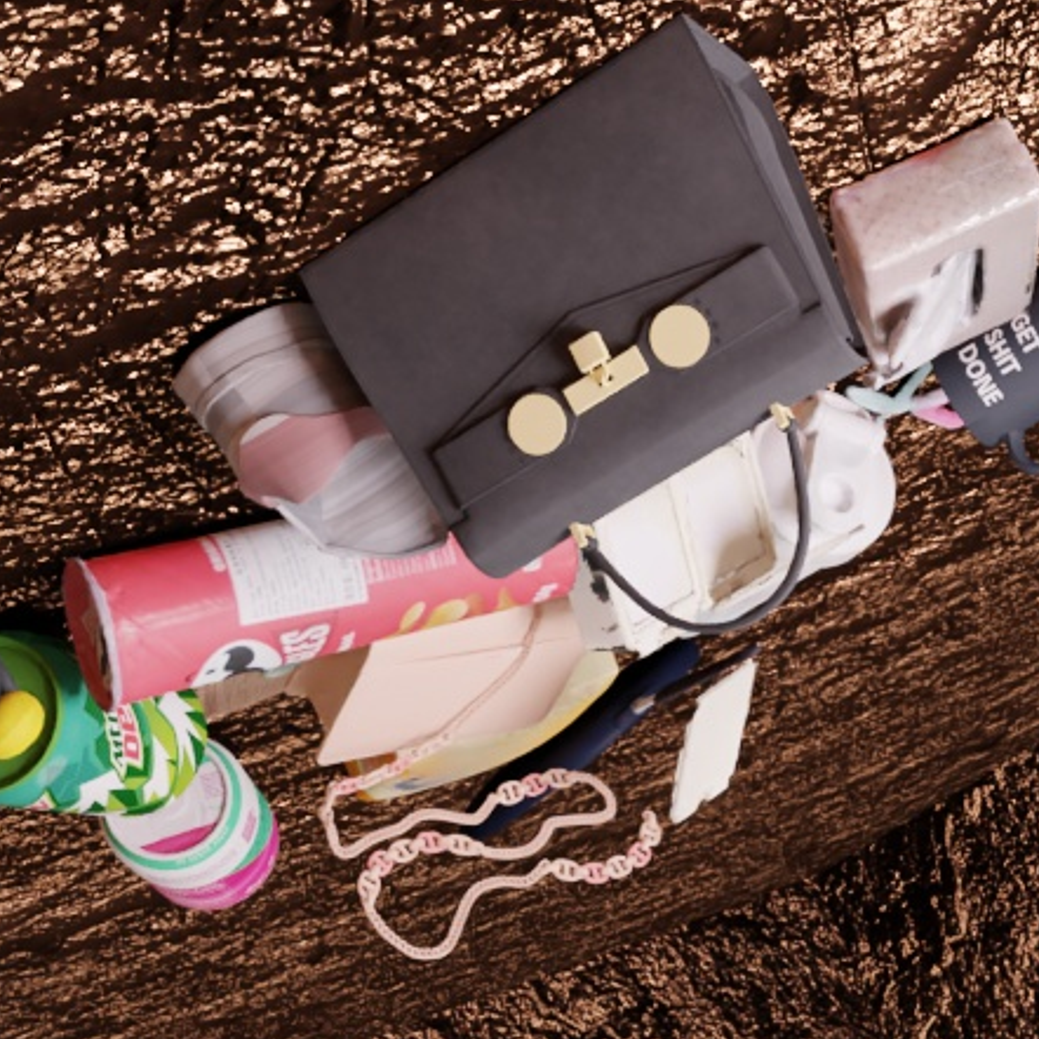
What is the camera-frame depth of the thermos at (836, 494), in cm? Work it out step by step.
Edge pixels: (861, 407), (698, 621)
Physical size across the view ≈ 15.9 cm
Size in the image = √((861 - 698)² + (621 - 407)²) = 269 px
Focal length ≈ 2160 px
Distance = focal length × physical size / size in the image = 2160 × 15.9 / 269 = 127.7 cm
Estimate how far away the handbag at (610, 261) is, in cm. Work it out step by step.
Edge pixels: (367, 401), (794, 151)
Physical size across the view ≈ 18.2 cm
Size in the image = √((794 - 367)² + (401 - 151)²) = 495 px
Distance = focal length × physical size / size in the image = 2160 × 18.2 / 495 = 79.4 cm
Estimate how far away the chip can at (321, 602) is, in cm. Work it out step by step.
Edge pixels: (70, 641), (573, 543)
Physical size across the view ≈ 24.3 cm
Size in the image = √((573 - 70)² + (641 - 543)²) = 512 px
Distance = focal length × physical size / size in the image = 2160 × 24.3 / 512 = 102.5 cm
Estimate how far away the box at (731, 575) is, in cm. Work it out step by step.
Edge pixels: (585, 647), (892, 464)
Physical size across the view ≈ 18.5 cm
Size in the image = √((892 - 585)² + (647 - 464)²) = 357 px
Distance = focal length × physical size / size in the image = 2160 × 18.5 / 357 = 111.9 cm
